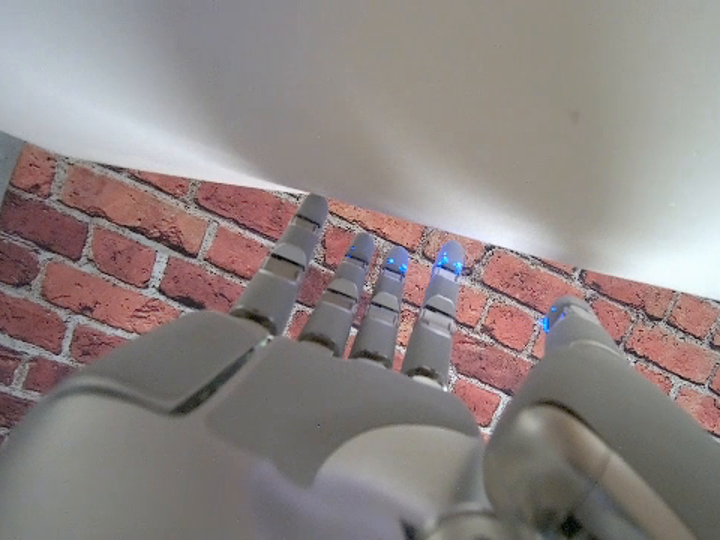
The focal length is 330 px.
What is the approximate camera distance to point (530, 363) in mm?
526

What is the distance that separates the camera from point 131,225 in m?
0.526

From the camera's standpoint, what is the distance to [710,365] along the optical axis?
521mm

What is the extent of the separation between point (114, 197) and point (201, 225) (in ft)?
0.389

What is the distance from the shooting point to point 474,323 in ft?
1.710

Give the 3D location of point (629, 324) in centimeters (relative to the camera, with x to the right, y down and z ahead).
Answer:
(45.9, 8.6, 51.3)

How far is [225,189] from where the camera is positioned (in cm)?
52.0

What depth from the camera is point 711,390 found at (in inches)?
20.70

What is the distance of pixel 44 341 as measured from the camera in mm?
552

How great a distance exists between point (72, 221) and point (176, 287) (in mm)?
156

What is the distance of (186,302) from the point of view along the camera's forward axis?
540 mm

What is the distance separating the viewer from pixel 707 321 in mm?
511

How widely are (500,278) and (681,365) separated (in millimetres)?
373

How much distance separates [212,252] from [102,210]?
0.153m

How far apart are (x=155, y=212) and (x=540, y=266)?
1.929ft

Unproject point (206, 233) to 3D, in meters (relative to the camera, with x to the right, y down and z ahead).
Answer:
(-0.223, -0.049, 0.527)

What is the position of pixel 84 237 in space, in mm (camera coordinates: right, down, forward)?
(-386, -41, 528)

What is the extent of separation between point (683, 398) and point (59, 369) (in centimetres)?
103.4
